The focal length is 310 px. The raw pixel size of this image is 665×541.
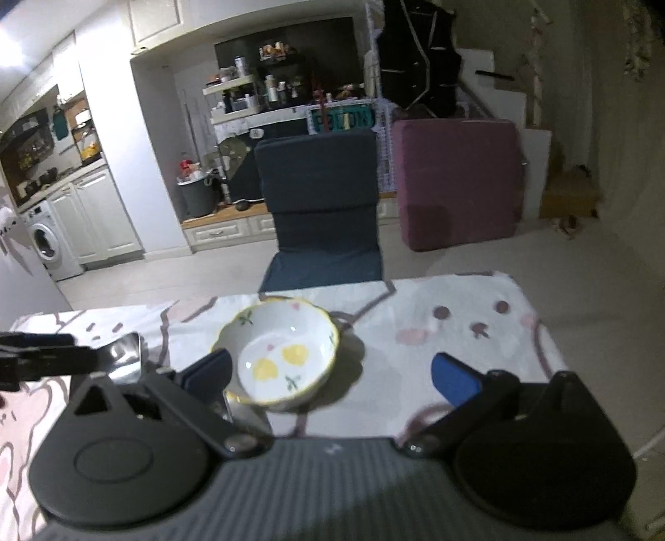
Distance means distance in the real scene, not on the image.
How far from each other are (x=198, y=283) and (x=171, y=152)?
3.208ft

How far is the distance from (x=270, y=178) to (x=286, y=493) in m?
1.01

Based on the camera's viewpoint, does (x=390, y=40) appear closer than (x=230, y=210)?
Yes

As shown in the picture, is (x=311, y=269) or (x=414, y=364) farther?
(x=311, y=269)

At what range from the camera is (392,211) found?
201.8 cm

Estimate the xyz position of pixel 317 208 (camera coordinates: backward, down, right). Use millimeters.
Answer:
(-1026, -254, -52)

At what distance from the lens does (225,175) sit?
191.8cm

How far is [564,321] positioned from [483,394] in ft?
5.39

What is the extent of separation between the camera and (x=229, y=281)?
5.920 ft

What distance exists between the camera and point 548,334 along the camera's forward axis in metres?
0.33

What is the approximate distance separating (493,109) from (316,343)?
188.2 cm

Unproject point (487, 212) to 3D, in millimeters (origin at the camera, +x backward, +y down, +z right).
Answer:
(-1748, -446, 982)

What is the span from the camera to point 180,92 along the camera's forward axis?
5.909ft

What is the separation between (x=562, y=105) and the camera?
166.1 centimetres

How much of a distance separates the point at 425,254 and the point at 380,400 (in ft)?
5.30

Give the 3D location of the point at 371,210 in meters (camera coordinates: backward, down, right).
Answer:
(-1.020, -0.247, 0.131)

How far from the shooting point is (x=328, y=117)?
5.298ft

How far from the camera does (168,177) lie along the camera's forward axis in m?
1.84

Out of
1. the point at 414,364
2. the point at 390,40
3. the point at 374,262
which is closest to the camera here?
the point at 414,364

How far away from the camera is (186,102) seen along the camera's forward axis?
186.0 centimetres

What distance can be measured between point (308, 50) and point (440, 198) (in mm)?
1330

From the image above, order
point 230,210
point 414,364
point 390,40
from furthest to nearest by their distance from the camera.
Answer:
point 230,210
point 390,40
point 414,364

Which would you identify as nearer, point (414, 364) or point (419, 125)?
point (414, 364)
